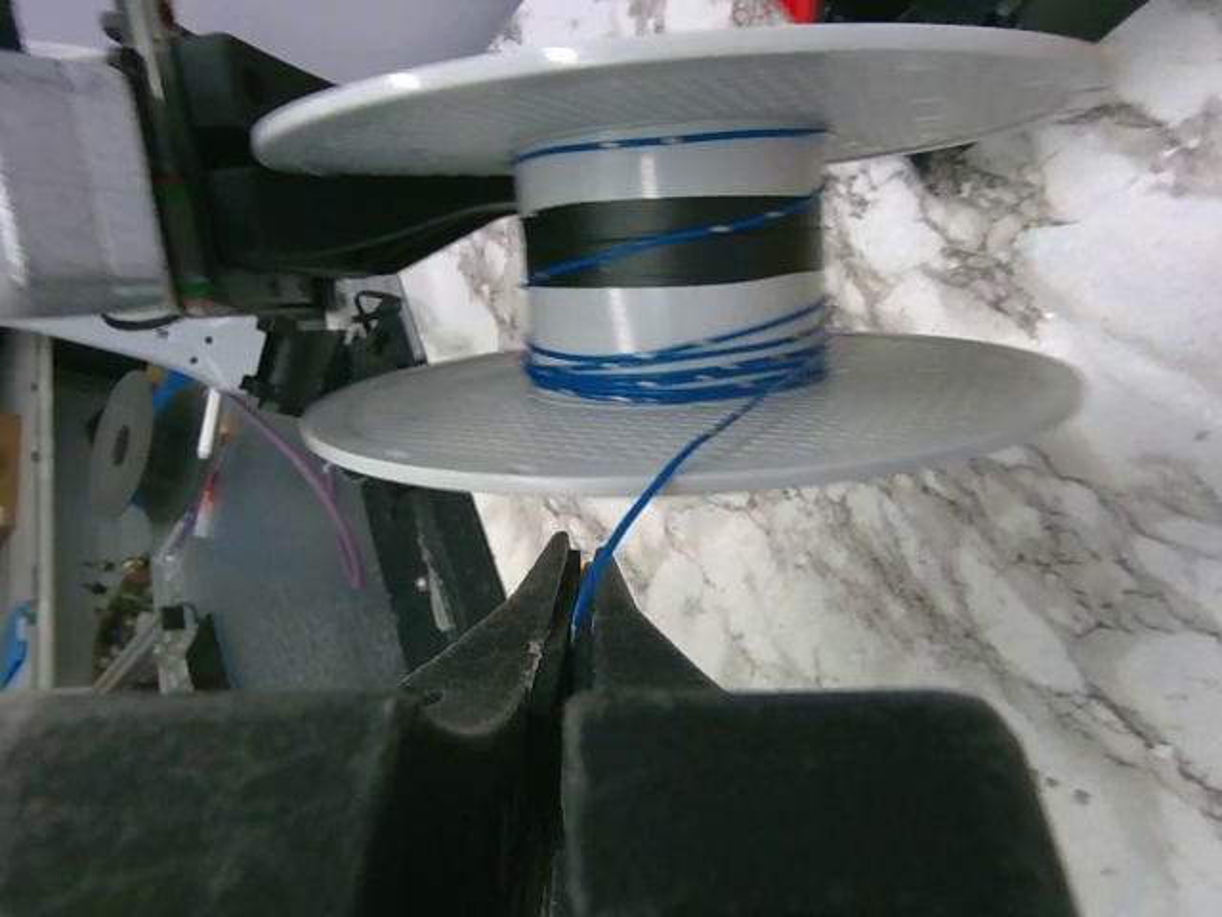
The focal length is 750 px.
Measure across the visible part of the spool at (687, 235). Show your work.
Physical size ≈ 7.5 cm
Edges: (673, 37), (706, 492)
Size in the image = √((706 − 673)² + (492 − 37)²) = 456 px
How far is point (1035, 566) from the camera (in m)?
0.343
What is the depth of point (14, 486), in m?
2.164
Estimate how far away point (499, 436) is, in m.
0.167
